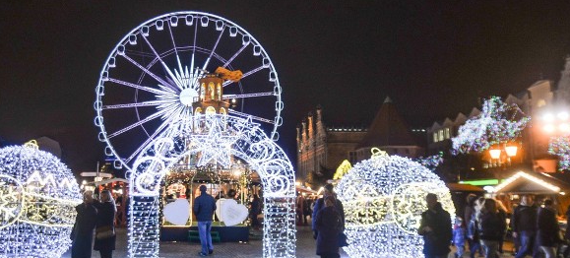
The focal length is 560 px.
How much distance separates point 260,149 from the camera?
14.4 metres

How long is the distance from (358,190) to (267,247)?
281 centimetres

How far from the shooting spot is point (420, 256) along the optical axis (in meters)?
14.0

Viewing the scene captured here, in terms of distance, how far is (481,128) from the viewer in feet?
146

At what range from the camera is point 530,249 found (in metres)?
13.4

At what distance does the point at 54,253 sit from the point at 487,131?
125ft

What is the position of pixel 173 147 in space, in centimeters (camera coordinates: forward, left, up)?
(1410, 282, -46)

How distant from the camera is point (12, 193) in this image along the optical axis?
42.3 ft

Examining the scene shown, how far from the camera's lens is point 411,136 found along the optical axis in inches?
2535

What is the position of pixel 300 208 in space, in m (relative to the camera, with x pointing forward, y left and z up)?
(32.08, -0.89, -4.53)

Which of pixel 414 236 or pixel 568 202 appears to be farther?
pixel 568 202

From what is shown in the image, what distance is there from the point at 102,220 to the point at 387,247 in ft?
23.4

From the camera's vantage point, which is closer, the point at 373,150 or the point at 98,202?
the point at 98,202

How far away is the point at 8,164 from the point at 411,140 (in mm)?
54803

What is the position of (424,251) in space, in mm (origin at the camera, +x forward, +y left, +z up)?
(9316, -2291, -2015)

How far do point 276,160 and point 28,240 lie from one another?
20.5 ft

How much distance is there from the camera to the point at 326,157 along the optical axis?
74.0 metres

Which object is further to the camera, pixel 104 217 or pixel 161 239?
pixel 161 239

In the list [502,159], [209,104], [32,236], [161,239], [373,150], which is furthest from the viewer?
[502,159]

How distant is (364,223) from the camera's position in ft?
47.2

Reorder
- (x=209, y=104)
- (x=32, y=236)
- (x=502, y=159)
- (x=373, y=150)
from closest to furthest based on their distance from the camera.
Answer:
1. (x=32, y=236)
2. (x=373, y=150)
3. (x=209, y=104)
4. (x=502, y=159)

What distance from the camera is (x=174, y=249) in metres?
17.3

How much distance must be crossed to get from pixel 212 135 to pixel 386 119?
171ft
